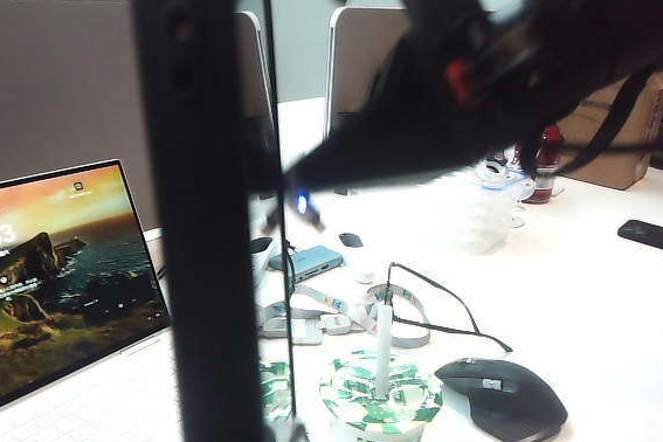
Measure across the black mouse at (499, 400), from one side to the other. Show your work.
Real span ≈ 7.1 cm
Opposite edges: (475, 425), (529, 371)
Span in pixels = √((529 − 475)² + (425 − 371)²) = 76 px
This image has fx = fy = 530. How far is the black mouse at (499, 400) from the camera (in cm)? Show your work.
Distance from the camera = focal length × real span ÷ span in pixels = 530 × 7.1 ÷ 76 = 49.5 cm
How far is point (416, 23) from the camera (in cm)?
21.6
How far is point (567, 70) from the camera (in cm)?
22.7
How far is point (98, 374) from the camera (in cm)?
52.5
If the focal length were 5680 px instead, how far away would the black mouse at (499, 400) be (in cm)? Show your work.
Distance from the camera = focal length × real span ÷ span in pixels = 5680 × 7.1 ÷ 76 = 530.6 cm
